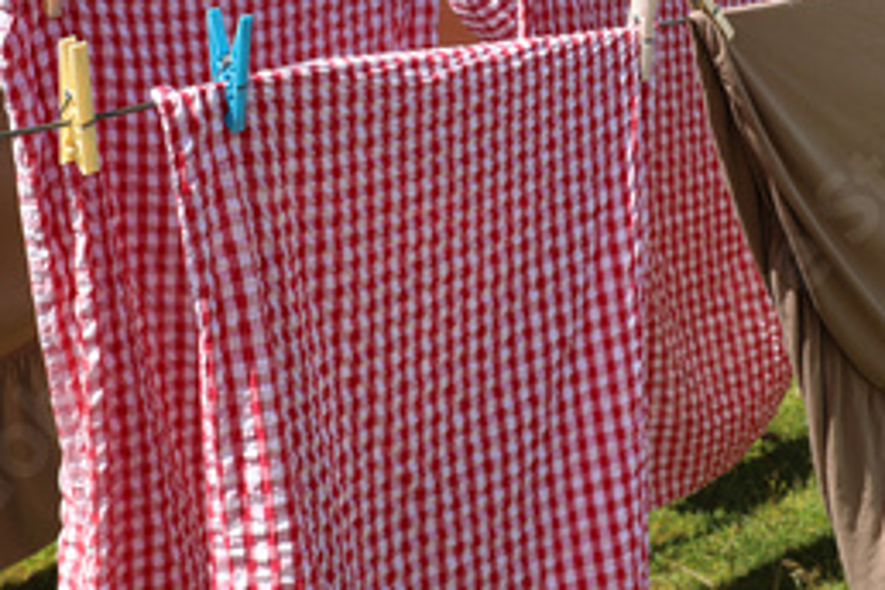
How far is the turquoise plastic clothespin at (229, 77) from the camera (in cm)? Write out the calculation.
Edge pixels: (242, 15), (235, 133)
Actual size: about 12.3 cm
Size in the image = sqrt((242 - 235)^2 + (133 - 15)^2) = 118 px
Focal length: about 1570 px
Distance from the camera = focal length * actual size / size in the image = 1570 * 12.3 / 118 = 163.7 cm
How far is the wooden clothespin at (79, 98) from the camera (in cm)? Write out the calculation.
Edge pixels: (72, 36), (80, 174)
Actual size: about 15.0 cm
Size in the image = sqrt((80 - 72)^2 + (174 - 36)^2) = 138 px
Distance from the camera = focal length * actual size / size in the image = 1570 * 15.0 / 138 = 170.7 cm
